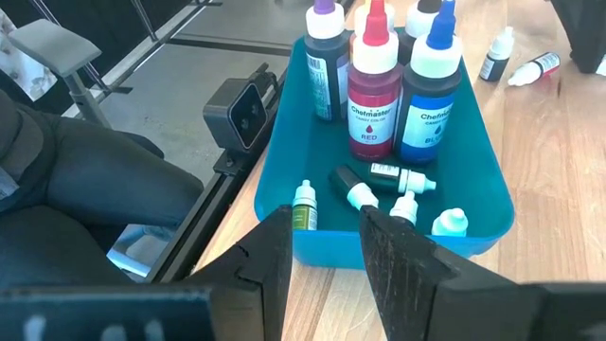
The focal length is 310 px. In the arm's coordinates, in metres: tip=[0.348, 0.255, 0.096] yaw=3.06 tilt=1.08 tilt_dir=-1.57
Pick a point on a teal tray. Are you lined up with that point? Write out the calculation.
Teal tray: at (339, 249)
Going straight down, the gripper lands at: (345, 309)
Error right in the image ≈ 0.001 m
Error up in the image ≈ 0.018 m
Image right, in the arm's axes = (cos(yaw), sin(yaw)) = (cos(3.06), sin(3.06)) = (-0.997, 0.082)
Image up, in the arm's axes = (-sin(yaw), cos(yaw)) = (-0.082, -0.997)
Move = error right × image right + error up × image up = 0.001 × (-0.997, 0.082) + 0.018 × (-0.082, -0.997) = (-0.002, -0.018) m
Target = tip + move = (0.348, 0.255) + (-0.002, -0.018) = (0.346, 0.237) m
Length of the move = √((-0.002)² + (-0.018)²) = 0.018 m
Lined up (within 0.02 m)? 0.018 < 0.02, so yes
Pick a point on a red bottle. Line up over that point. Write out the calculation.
Red bottle: at (535, 66)
Going straight down, the gripper lands at: (345, 309)
Error right in the image ≈ 0.189 m
Error up in the image ≈ 0.189 m
Image right, in the arm's axes = (cos(yaw), sin(yaw)) = (cos(3.06), sin(3.06)) = (-0.997, 0.082)
Image up, in the arm's axes = (-sin(yaw), cos(yaw)) = (-0.082, -0.997)
Move = error right × image right + error up × image up = 0.189 × (-0.997, 0.082) + 0.189 × (-0.082, -0.997) = (-0.204, -0.173) m
Target = tip + move = (0.348, 0.255) + (-0.204, -0.173) = (0.144, 0.082) m
Length of the move = √((-0.204)² + (-0.173)²) = 0.267 m
Lined up before the move (within 0.02 m)? 0.267 ≥ 0.02, so no
